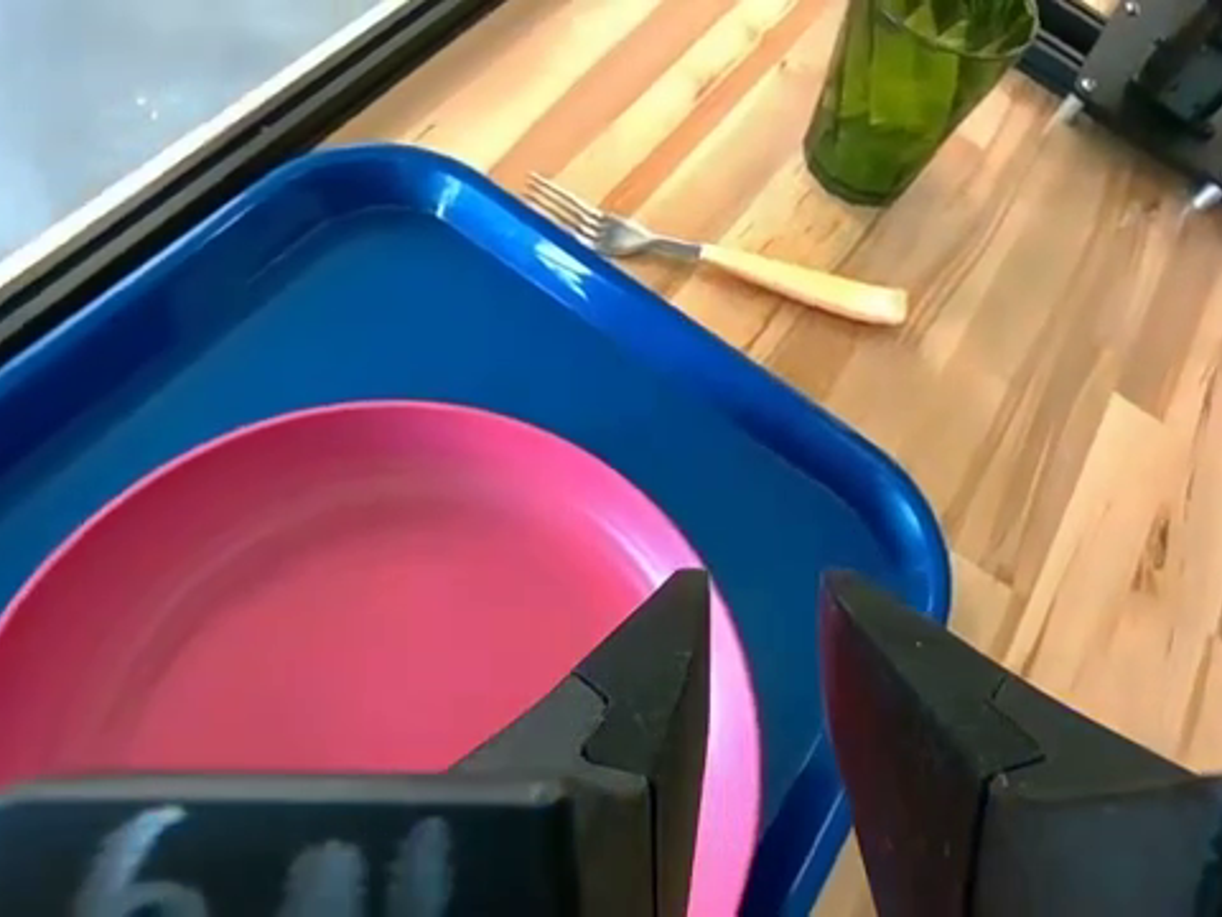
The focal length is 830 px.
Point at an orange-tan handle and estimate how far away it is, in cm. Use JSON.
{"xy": [859, 301], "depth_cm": 42.4}
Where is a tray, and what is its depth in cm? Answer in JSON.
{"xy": [372, 281], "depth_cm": 37.5}
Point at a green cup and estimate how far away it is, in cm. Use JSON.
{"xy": [927, 52], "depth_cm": 37.3}
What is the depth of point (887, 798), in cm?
7.9
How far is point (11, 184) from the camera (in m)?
1.243
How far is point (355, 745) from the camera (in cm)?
28.9
